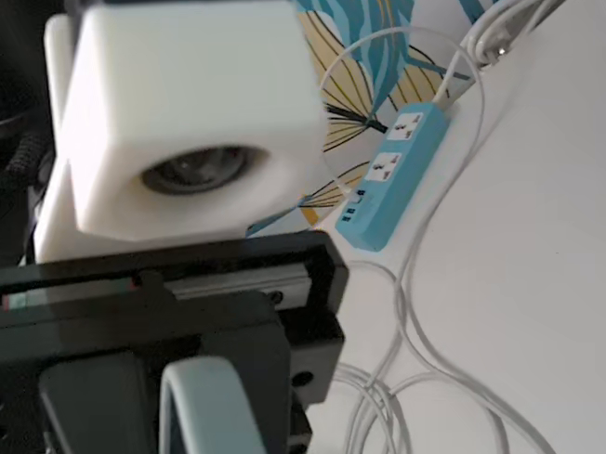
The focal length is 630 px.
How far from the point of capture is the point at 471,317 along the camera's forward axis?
0.549m

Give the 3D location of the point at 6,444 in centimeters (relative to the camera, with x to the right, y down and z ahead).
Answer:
(-7.0, 4.7, 13.8)

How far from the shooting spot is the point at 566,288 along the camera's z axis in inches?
20.10

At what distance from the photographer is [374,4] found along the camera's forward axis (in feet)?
2.387

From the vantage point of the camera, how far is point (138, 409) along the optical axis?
12.4cm

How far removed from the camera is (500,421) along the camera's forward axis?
48.3 centimetres

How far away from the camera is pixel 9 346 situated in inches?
5.07

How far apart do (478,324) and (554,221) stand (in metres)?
0.099

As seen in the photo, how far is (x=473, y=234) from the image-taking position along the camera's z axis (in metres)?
0.599

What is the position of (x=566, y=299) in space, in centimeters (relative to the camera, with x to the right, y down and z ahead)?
(18.7, 4.8, 50.5)

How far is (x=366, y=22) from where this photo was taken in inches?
29.01

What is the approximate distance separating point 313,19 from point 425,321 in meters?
0.341

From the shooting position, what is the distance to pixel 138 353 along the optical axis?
136 millimetres

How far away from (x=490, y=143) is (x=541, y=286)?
0.171 meters

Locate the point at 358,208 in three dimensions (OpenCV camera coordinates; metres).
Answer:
(0.051, -0.020, 0.679)
